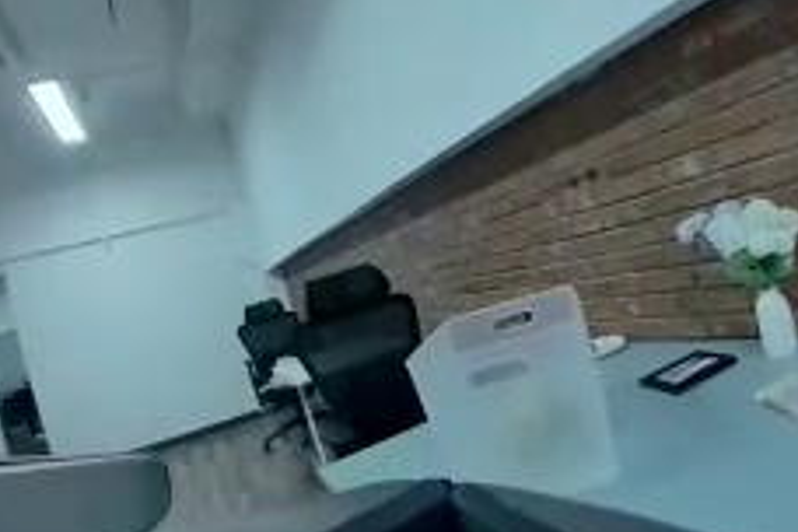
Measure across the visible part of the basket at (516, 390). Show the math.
True span ≈ 22.6 cm
Opposite edges: (433, 427), (599, 381)
Span in pixels = √((599 - 433)² + (427 - 381)²) = 172 px
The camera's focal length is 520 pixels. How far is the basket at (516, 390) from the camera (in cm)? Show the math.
Depth = focal length · true span / span in pixels = 520 · 22.6 / 172 = 68.3 cm
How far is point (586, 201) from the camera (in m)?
1.327
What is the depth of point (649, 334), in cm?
122.7
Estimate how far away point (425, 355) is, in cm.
77.8
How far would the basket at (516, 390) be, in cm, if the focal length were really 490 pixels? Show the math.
Depth = focal length · true span / span in pixels = 490 · 22.6 / 172 = 64.4 cm
